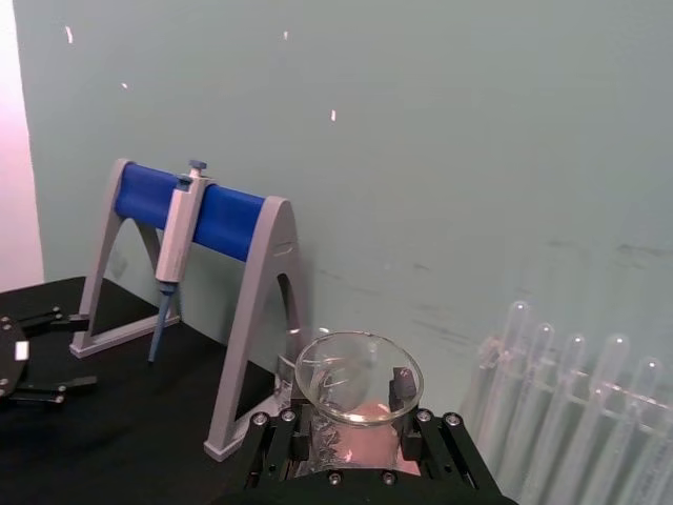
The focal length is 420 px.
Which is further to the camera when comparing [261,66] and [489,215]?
[261,66]

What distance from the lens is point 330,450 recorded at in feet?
0.46

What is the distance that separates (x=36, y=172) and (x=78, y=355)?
59.8 cm

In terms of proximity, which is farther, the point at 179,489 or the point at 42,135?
the point at 42,135

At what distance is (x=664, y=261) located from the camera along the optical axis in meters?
0.32

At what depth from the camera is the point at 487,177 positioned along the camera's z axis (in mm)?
379

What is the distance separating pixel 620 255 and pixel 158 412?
50.4cm

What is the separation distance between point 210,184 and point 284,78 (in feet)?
0.51

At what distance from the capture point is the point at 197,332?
2.233ft

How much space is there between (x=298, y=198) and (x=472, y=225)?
0.22m

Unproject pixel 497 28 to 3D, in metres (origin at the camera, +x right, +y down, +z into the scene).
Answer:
(0.140, -0.192, 0.351)

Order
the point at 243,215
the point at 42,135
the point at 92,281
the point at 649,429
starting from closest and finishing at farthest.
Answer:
the point at 649,429 → the point at 243,215 → the point at 92,281 → the point at 42,135

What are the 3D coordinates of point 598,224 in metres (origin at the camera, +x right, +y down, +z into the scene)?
(0.216, -0.023, 0.335)

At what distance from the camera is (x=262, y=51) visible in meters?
0.50

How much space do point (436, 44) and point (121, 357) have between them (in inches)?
22.16

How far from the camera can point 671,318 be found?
0.32 m

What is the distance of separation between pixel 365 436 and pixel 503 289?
29.6 centimetres

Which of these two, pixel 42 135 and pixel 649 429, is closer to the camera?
pixel 649 429

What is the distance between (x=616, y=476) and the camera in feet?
1.18

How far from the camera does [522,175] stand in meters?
0.36

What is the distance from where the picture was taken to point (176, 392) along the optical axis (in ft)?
1.74

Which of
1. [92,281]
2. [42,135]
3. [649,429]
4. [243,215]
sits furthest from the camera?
[42,135]

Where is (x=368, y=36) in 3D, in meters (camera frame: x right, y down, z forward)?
(0.035, -0.221, 0.420)
